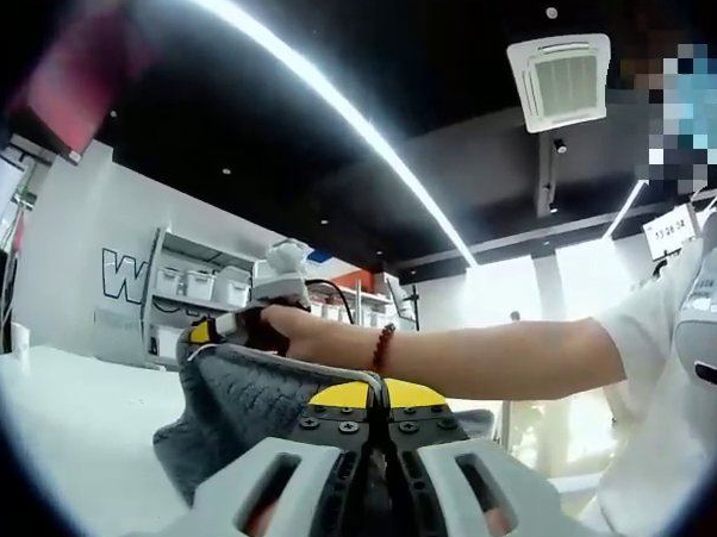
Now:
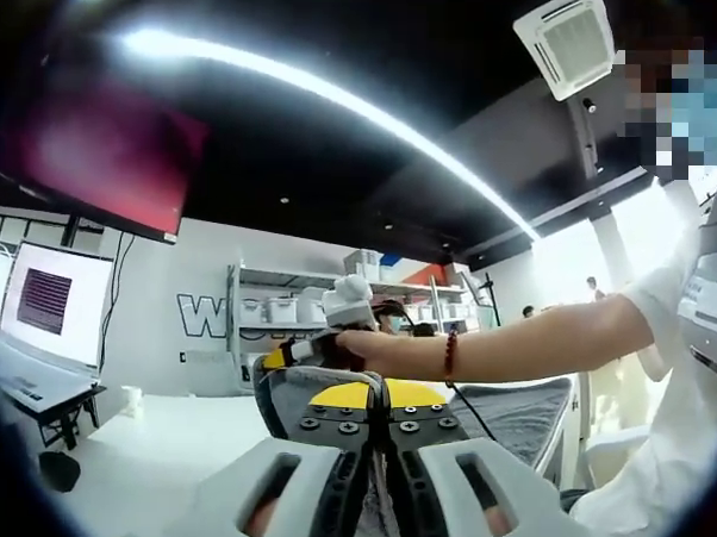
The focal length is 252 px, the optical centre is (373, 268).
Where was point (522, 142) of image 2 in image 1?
[480, 167]
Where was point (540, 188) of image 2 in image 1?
[487, 217]
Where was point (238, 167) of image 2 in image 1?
[192, 126]
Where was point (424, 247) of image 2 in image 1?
[357, 250]
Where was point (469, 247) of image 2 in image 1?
[403, 260]
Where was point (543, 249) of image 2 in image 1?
[478, 276]
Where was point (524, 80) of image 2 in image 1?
[501, 106]
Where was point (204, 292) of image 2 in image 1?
[128, 251]
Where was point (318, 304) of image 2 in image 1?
[235, 285]
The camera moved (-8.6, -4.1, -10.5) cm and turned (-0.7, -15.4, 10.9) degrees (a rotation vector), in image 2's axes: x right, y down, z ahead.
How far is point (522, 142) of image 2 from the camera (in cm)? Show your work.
Match in image 1: (480, 167)
Lens distortion: too large to triangulate
Estimated depth ≈ 256.2 cm
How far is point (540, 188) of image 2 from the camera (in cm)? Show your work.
Match in image 1: (487, 217)
Lens distortion: too large to triangulate
Estimated depth ≈ 352.5 cm
